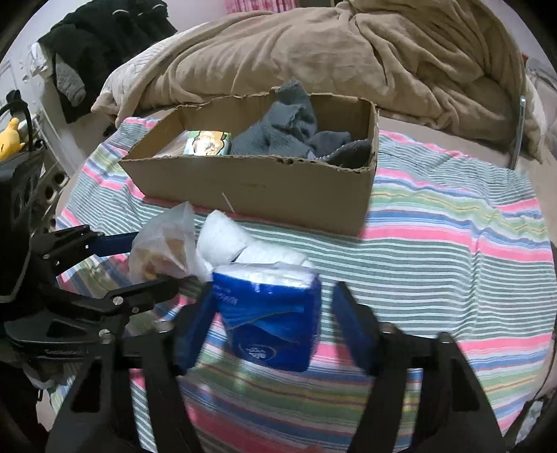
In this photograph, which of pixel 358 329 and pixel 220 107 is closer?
pixel 358 329

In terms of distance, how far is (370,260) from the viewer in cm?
14.4

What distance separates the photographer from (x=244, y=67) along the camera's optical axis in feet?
1.18

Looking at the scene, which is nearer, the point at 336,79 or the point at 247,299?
the point at 247,299

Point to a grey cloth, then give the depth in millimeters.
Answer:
(292, 132), 173 millimeters

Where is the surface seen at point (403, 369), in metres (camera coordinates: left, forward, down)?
(-0.043, 0.051, 0.047)

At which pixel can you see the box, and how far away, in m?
(261, 188), 0.148 m

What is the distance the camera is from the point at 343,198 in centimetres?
12.9

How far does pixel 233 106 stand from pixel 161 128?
0.10 meters

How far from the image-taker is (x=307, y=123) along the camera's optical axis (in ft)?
0.59

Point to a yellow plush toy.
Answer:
(10, 139)

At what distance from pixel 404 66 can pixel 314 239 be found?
0.38 metres

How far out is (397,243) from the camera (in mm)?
145

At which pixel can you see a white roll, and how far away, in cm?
(230, 240), 13.5 cm

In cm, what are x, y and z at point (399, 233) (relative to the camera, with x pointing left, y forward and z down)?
(-9.7, 14.8, 0.4)

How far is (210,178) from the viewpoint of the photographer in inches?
6.23

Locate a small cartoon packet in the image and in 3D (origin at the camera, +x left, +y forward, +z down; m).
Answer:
[207, 143], at (0.068, 0.198, -0.086)

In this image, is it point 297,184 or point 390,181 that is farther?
point 390,181

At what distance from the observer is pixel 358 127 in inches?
7.53

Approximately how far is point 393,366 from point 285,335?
0.06 metres

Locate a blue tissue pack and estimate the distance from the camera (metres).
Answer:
[275, 324], 0.098 metres

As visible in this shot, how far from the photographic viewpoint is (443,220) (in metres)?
0.14

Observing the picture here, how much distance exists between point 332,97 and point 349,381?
0.779ft
